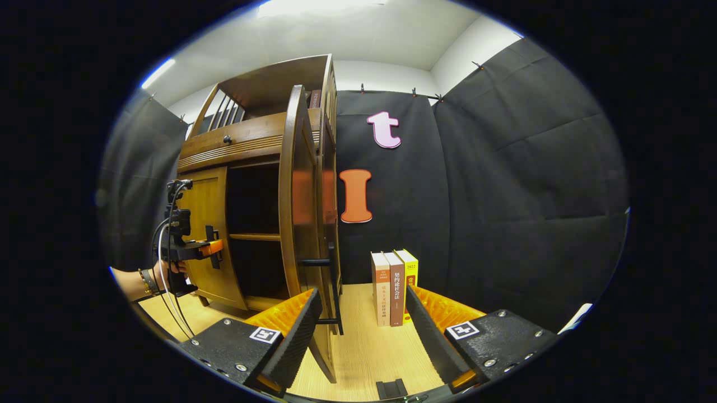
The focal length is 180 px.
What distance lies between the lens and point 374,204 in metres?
0.99

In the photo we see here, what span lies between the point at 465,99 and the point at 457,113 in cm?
12.9

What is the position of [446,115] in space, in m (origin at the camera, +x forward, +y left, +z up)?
(0.990, -0.599, 0.715)

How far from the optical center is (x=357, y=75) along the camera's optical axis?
1.31 m

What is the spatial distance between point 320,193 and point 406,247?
0.72 m

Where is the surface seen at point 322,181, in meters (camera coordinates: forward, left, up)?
(0.460, 0.098, 0.074)

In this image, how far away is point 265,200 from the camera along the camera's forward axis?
802 mm

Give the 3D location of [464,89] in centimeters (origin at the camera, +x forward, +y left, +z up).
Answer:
(75.4, -66.1, 83.9)

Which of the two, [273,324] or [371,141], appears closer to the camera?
[273,324]

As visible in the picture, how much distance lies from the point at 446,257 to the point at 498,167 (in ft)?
2.19

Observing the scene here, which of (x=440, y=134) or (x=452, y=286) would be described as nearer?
(x=452, y=286)

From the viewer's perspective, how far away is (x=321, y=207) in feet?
1.44

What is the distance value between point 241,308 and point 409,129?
4.450 feet

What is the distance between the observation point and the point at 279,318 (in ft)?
0.28

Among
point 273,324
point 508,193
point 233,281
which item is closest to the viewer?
point 273,324

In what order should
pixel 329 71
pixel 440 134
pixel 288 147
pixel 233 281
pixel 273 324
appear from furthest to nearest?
pixel 440 134, pixel 329 71, pixel 233 281, pixel 288 147, pixel 273 324

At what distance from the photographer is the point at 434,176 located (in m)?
1.01

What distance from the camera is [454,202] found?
39.17 inches

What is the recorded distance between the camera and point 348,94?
1.03 metres

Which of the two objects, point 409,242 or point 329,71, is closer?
point 329,71

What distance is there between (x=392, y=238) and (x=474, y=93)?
3.676 ft

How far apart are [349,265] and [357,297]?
0.24 m

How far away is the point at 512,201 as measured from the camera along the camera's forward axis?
59.7 centimetres
